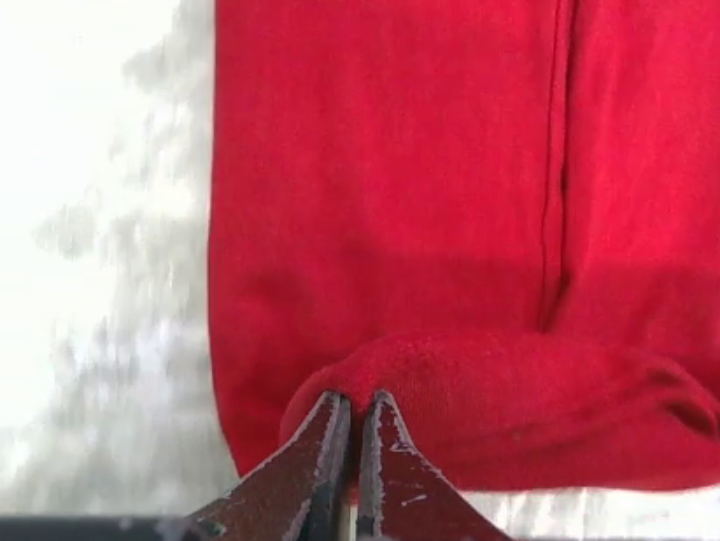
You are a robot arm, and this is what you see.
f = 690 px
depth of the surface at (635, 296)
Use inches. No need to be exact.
10 inches
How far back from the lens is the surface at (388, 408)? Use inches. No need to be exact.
5 inches
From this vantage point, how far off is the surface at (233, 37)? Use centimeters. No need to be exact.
22 centimeters
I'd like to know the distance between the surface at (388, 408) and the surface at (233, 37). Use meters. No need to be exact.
0.14 meters
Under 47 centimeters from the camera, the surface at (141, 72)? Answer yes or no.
yes
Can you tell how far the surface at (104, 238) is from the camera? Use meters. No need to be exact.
0.20 meters
